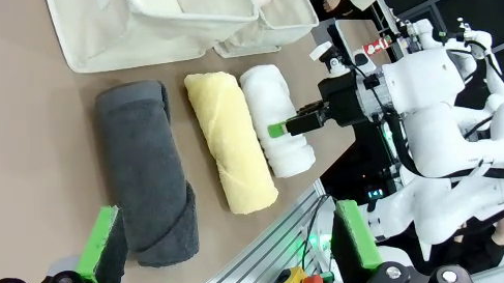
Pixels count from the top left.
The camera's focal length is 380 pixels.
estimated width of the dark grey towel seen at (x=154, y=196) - 0.08 m
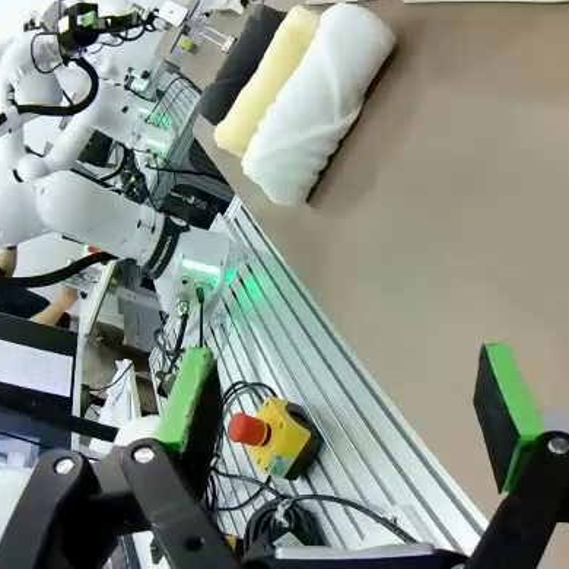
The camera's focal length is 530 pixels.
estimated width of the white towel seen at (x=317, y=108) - 0.08 m
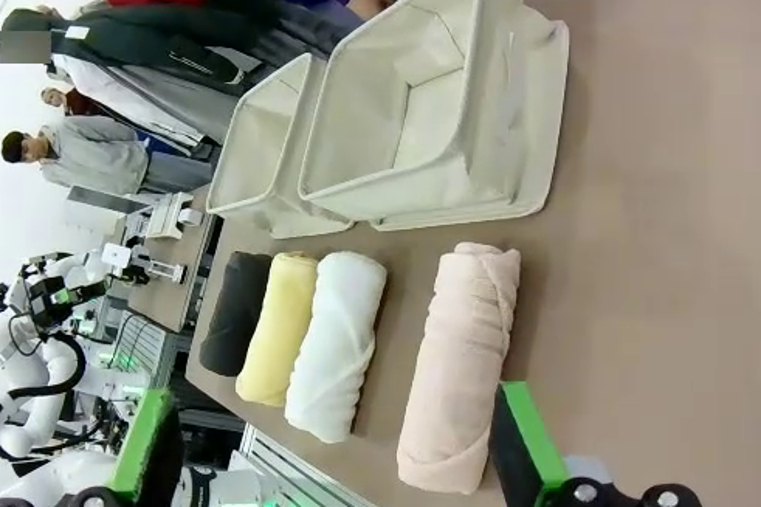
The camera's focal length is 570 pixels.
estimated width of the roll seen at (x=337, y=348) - 0.08 m
